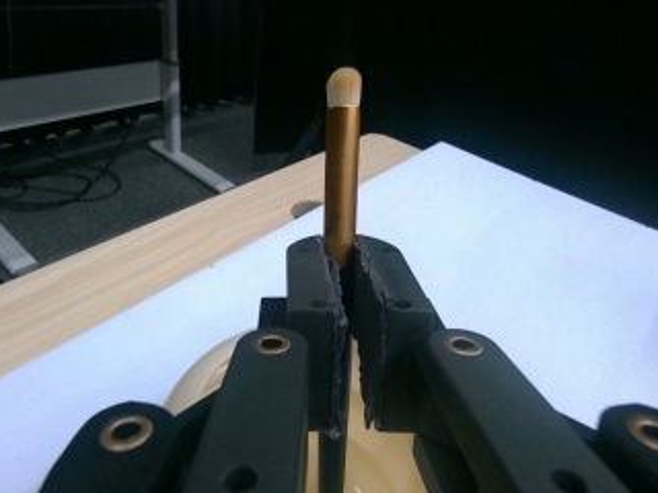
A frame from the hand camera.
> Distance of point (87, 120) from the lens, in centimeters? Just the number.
192.1
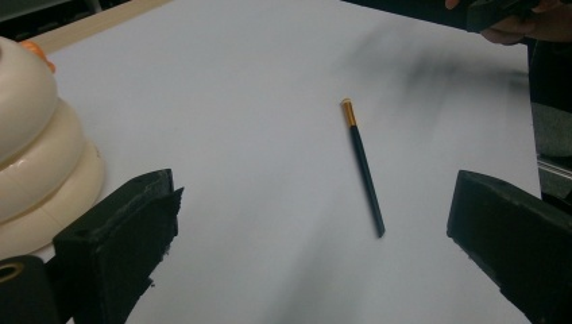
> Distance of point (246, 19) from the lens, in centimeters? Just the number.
43.1
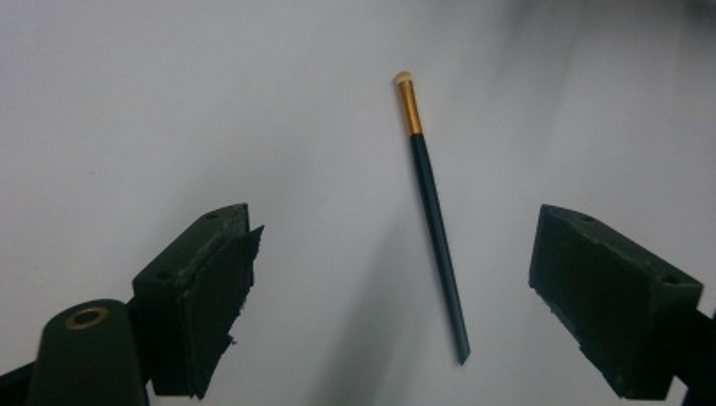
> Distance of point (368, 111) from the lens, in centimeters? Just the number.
21.4
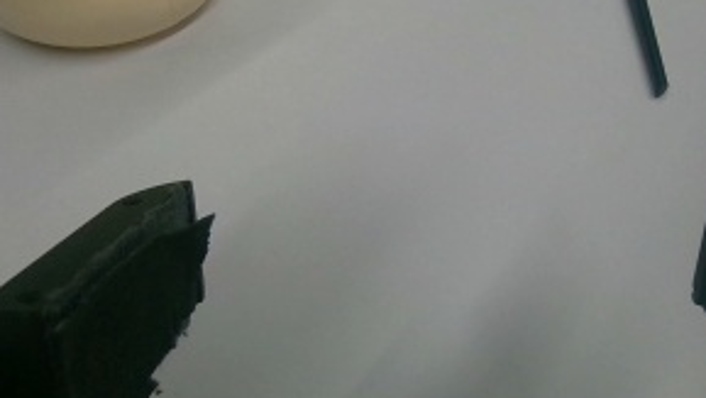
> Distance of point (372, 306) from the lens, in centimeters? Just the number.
16.3
